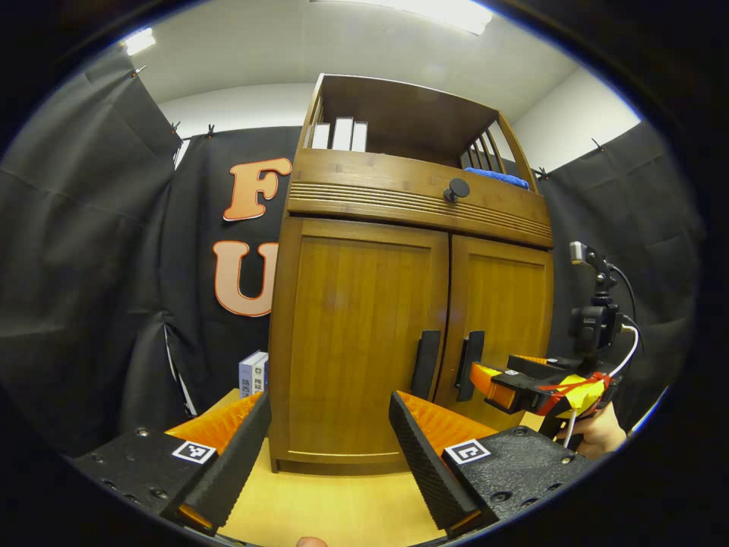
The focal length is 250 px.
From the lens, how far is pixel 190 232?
802mm

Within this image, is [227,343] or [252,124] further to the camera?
[252,124]

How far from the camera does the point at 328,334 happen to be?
1.167 feet

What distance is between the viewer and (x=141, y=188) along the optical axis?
56.9 cm

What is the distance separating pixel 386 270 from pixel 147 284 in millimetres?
875

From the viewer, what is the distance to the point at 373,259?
1.252 ft

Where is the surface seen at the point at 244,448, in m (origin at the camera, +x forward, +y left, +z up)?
(0.074, 0.052, -0.093)

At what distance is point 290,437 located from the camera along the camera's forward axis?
0.327 metres

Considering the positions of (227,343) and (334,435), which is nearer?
(334,435)

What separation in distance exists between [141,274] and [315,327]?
78.4cm

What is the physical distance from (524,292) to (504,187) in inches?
10.12

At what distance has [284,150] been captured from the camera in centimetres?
88.4

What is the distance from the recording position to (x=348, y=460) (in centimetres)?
33.7

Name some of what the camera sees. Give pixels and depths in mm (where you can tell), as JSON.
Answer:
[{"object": "round dark knob", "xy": [456, 188], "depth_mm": 376}, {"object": "blue cloth", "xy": [498, 176], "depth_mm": 477}, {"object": "wooden tabletop", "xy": [319, 509]}, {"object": "wooden shoe cabinet", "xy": [372, 425], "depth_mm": 350}]

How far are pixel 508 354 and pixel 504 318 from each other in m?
0.087

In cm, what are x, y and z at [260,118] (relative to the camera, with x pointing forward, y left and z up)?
(101.5, 54.9, 101.3)

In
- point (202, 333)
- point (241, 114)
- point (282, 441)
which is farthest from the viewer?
point (241, 114)

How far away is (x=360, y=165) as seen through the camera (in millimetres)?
399
